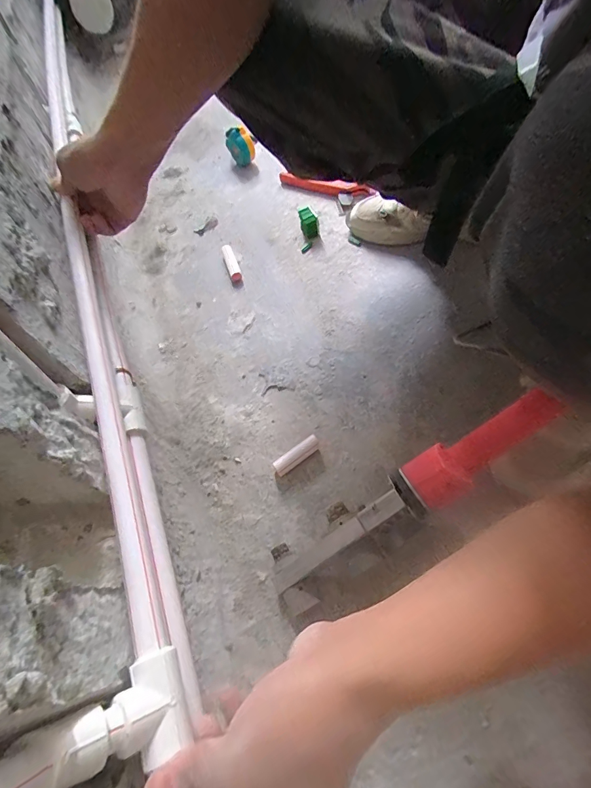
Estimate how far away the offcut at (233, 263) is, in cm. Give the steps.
Endpoints: (224, 244), (237, 280)
Actual span: about 7.0 cm
Span in pixels = sqrt((237 - 224)^2 + (280 - 244)^2) = 38 px
Focal length: about 380 px
Distance = focal length * actual span / span in pixels = 380 * 7.0 / 38 = 70.0 cm
